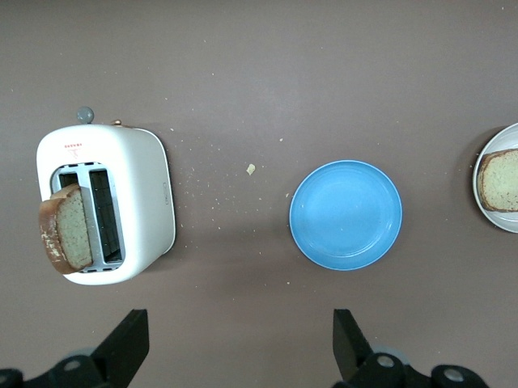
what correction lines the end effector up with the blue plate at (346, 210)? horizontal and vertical right: 6.4 inches, then up: 0.1 inches
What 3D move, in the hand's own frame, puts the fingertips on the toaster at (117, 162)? left: 7.0 inches, then up: 3.4 inches, then forward: 10.0 inches
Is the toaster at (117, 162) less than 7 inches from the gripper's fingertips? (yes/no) no
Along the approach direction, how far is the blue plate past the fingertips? 15.9 inches
